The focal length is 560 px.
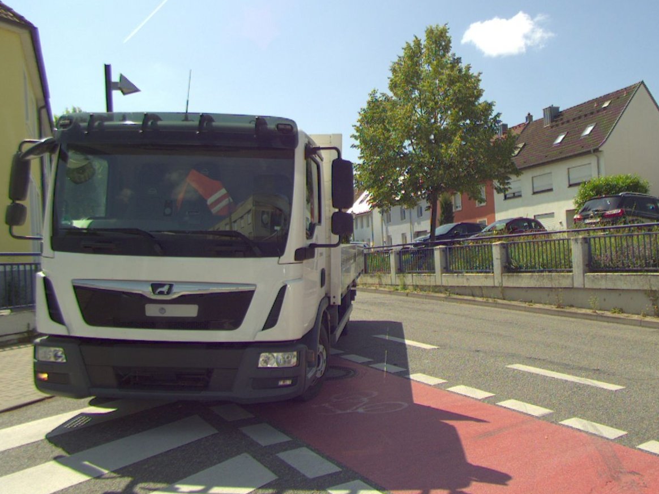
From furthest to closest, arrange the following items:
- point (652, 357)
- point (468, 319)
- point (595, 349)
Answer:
point (468, 319) → point (595, 349) → point (652, 357)

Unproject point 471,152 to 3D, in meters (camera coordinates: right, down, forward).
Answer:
(5.15, -3.28, 19.80)

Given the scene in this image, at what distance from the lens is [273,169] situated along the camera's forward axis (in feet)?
20.1

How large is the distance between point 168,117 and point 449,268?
1320 cm

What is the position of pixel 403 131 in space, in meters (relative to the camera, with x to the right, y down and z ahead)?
(2.58, -3.81, 19.01)

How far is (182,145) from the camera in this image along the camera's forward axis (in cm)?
512

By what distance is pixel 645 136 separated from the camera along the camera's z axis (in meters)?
38.5

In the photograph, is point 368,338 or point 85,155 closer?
point 85,155

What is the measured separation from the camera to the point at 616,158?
3690 cm

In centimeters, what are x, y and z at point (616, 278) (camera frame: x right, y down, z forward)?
(620, 65, 1163)

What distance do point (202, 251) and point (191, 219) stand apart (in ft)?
4.09

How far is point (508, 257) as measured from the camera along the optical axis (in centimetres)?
1453

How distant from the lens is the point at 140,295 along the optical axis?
4.72 m

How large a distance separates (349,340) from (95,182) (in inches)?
189

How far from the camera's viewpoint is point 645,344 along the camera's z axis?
8.30 meters

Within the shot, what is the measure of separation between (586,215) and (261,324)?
13.5 metres

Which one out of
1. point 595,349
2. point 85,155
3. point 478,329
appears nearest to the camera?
point 85,155

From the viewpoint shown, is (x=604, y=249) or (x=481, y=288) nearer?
(x=604, y=249)

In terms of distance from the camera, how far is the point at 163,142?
194 inches

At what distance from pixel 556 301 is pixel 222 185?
9.68 m

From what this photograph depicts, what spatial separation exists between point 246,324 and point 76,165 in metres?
1.98

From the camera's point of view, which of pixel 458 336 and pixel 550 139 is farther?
pixel 550 139

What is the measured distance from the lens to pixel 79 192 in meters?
4.96
